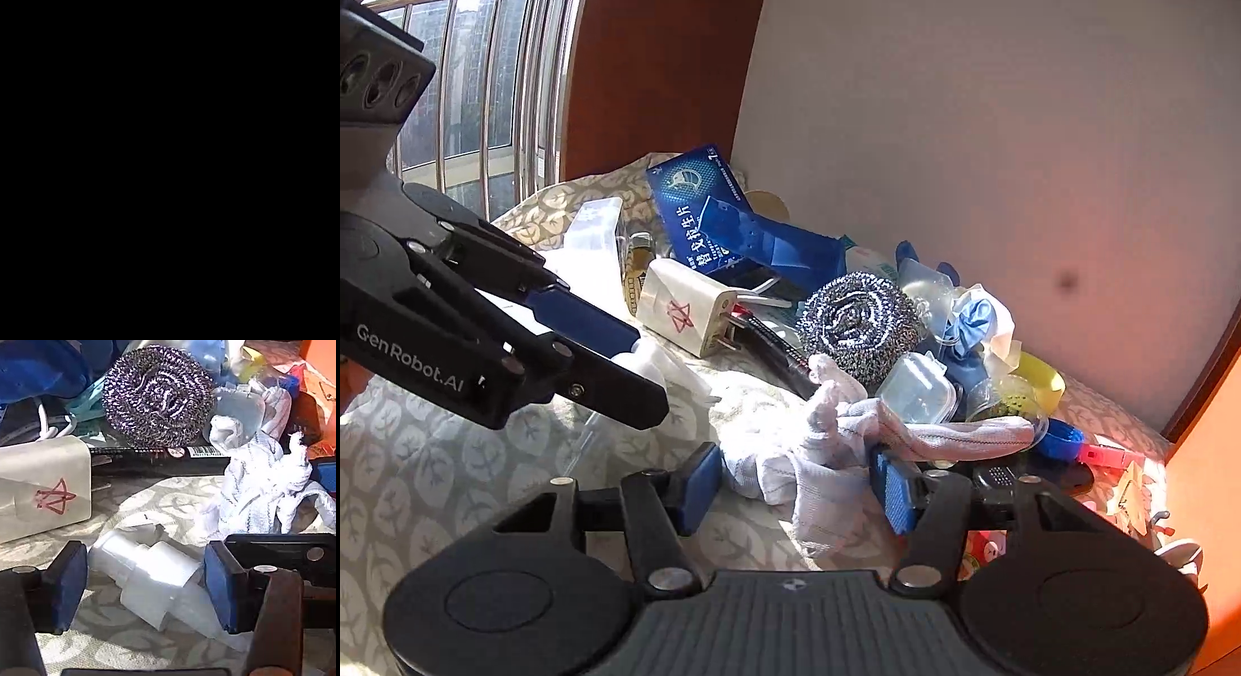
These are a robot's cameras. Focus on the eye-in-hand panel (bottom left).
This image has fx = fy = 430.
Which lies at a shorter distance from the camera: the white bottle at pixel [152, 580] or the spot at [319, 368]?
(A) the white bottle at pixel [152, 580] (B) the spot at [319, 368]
A
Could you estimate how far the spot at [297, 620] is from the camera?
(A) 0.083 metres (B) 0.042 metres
A
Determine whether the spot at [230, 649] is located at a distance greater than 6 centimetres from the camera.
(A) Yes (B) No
A
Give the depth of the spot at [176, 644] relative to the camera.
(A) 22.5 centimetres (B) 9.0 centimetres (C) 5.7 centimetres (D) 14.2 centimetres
D
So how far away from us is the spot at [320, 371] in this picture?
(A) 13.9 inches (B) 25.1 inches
A
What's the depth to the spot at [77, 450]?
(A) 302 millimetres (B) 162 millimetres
B
